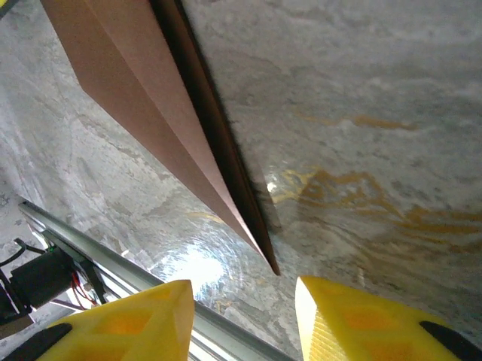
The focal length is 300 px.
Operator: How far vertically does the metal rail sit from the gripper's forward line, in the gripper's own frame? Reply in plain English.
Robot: Just 8.4 cm down.
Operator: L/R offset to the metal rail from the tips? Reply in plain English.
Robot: Roughly 1.4 cm to the left.
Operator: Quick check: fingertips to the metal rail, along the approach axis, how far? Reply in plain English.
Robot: Roughly 4.5 cm ahead of the tips.
